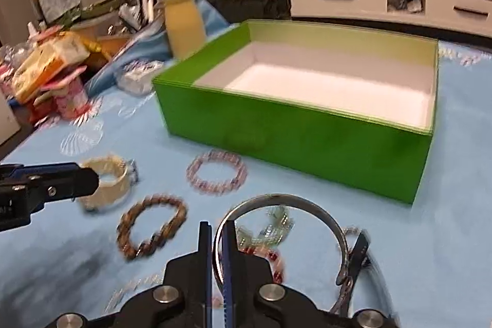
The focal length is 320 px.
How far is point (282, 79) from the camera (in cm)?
42.8
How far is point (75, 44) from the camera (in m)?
0.471
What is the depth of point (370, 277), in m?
0.187
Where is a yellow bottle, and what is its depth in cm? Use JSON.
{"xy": [182, 16], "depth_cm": 51.7}
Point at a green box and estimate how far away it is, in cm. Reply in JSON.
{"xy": [247, 99], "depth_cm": 26.3}
